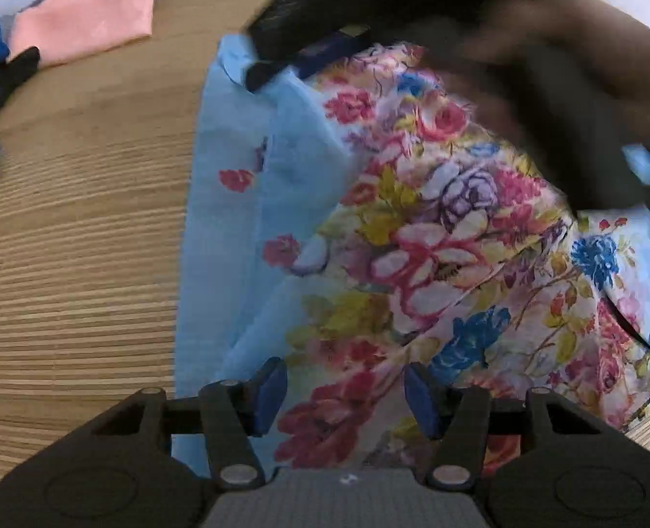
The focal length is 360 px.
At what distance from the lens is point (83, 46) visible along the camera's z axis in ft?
1.012

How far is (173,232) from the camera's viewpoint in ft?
0.705

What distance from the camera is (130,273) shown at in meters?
0.198

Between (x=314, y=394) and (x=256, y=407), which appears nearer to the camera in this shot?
(x=256, y=407)

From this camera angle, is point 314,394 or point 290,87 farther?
point 290,87

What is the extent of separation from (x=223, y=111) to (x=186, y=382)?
21.7 centimetres

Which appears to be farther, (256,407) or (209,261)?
(209,261)

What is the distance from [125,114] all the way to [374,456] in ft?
1.068

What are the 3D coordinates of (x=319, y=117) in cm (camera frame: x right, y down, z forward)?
(-0.6, -11.5, 27.0)

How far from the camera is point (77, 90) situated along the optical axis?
289 mm

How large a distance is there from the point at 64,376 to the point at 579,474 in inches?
9.05

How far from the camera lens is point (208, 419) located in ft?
0.254

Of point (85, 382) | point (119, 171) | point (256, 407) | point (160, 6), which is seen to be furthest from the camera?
point (160, 6)

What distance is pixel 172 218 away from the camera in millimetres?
221

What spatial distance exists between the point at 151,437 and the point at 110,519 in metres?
0.027

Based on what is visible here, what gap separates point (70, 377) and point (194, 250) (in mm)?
109

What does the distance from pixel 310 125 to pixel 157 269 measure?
0.511 ft

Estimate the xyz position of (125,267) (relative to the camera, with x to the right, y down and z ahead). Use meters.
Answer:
(-0.124, 0.002, 0.200)

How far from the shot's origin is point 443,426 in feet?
0.288

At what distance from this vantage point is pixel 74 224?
0.689 feet

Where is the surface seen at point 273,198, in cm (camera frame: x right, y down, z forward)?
(-3.4, -4.3, 23.3)

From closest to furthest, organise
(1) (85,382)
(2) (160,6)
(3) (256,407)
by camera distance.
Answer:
(3) (256,407), (1) (85,382), (2) (160,6)

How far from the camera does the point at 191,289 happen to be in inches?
7.78
